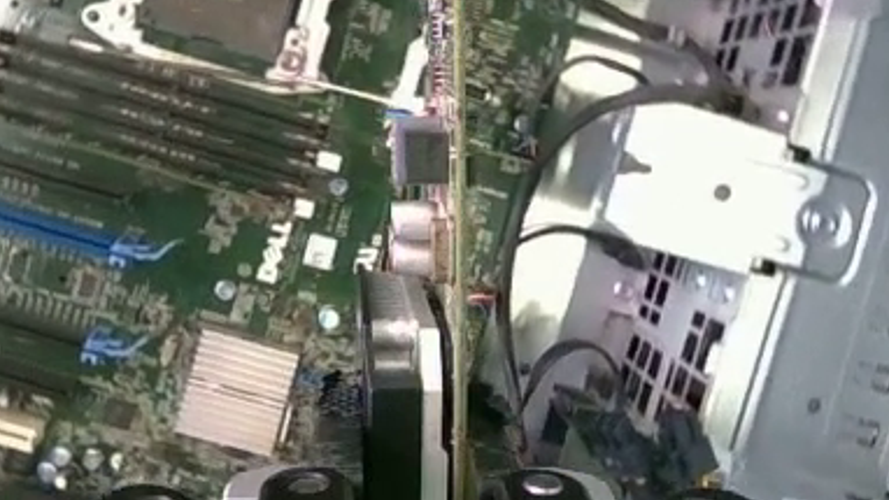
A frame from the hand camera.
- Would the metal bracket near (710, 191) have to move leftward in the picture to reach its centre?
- yes
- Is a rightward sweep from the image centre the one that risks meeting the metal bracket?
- yes
